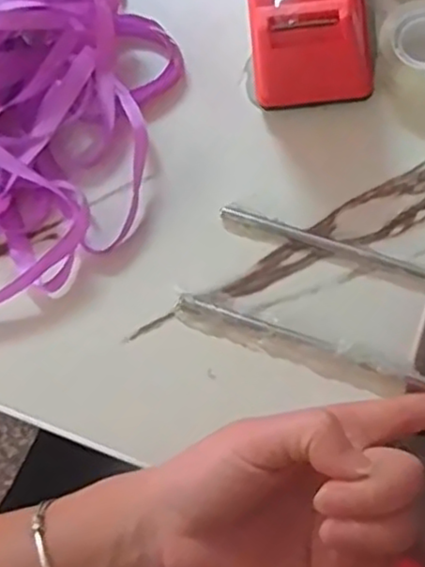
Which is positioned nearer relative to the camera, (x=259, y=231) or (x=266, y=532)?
(x=266, y=532)

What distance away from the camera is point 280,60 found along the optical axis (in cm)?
32.1

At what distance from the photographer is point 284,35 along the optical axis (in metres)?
0.304

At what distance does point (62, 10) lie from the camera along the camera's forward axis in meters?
0.368

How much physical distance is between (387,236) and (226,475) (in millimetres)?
141

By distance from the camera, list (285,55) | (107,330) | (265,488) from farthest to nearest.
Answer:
1. (107,330)
2. (285,55)
3. (265,488)

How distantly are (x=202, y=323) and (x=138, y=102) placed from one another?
12.6 centimetres

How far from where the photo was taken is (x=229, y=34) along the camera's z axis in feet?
1.249

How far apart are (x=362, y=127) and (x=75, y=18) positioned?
0.164m

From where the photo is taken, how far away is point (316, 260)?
34.1 centimetres

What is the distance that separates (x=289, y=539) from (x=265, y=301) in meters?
0.109

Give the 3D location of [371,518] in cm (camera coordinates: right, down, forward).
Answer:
(6.0, 8.7, 25.7)

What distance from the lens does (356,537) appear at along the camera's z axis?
0.259 metres

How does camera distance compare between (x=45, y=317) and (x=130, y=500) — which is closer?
(x=130, y=500)

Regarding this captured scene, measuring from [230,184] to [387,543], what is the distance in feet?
0.614

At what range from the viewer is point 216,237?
35.2 cm

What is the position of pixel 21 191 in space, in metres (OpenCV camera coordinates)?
(-0.097, -0.049, 0.372)

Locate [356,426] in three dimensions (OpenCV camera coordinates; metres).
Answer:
(0.063, 0.061, 0.294)

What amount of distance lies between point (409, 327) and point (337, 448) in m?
0.087

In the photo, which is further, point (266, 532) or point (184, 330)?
point (184, 330)

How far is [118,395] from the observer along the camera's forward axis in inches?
13.72

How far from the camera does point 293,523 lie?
0.939ft

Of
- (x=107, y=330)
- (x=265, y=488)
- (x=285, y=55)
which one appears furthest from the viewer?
(x=107, y=330)
